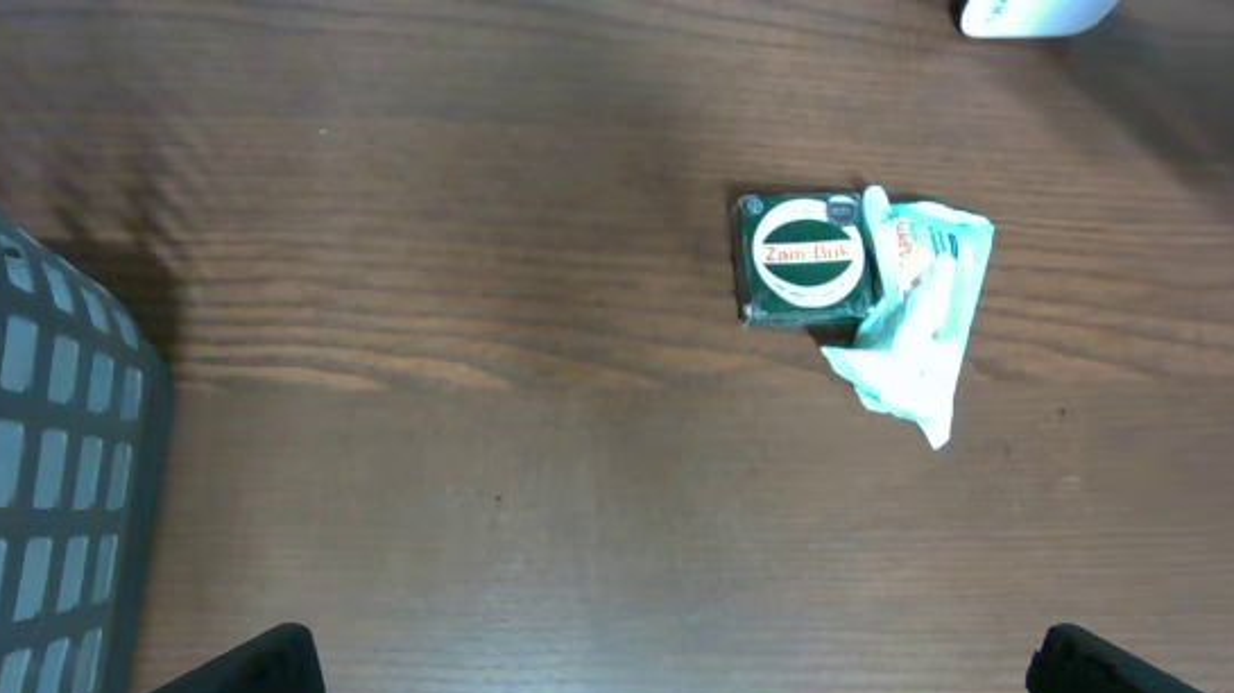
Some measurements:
(1) Give your best guess for how wide the dark green Zam-Buk tin is. Use centimeters. Just the number.
Solution: 6.5
